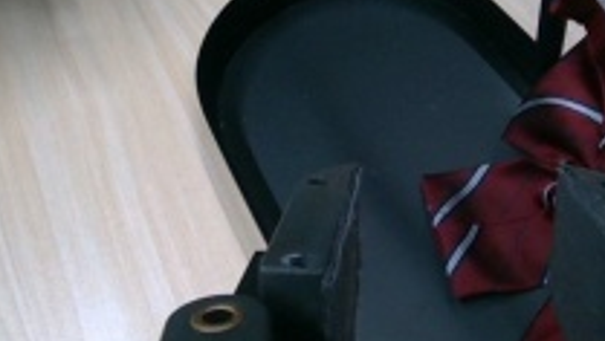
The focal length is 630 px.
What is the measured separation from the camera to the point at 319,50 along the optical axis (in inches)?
13.81

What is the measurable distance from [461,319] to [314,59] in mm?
167

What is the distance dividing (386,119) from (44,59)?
0.216m

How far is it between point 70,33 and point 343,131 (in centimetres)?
19.6

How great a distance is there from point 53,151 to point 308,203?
0.968 feet

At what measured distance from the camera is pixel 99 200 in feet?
1.081

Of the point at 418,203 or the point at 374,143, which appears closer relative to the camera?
the point at 418,203

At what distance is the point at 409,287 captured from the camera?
10.36 inches

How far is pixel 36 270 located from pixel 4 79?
0.453 ft

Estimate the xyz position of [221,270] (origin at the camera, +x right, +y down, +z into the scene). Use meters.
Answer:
(-0.035, 0.045, 0.293)

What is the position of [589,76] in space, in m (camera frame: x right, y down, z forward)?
(0.116, -0.038, 0.240)

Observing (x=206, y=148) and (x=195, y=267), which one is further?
(x=206, y=148)

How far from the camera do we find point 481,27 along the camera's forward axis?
32.3 centimetres

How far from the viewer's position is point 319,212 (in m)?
0.088

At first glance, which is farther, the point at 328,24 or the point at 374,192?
the point at 328,24

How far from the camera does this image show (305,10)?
0.371 meters

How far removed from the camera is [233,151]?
32.2 cm

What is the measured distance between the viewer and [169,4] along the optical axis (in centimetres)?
40.6

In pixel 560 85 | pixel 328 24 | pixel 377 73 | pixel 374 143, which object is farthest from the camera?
pixel 328 24

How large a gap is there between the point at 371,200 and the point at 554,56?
0.339 ft

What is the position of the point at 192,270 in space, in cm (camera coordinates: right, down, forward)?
(-4.9, 4.5, 29.6)

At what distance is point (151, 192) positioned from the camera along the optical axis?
0.326 meters

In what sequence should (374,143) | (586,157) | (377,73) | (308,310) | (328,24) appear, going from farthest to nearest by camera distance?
(328,24)
(377,73)
(374,143)
(586,157)
(308,310)
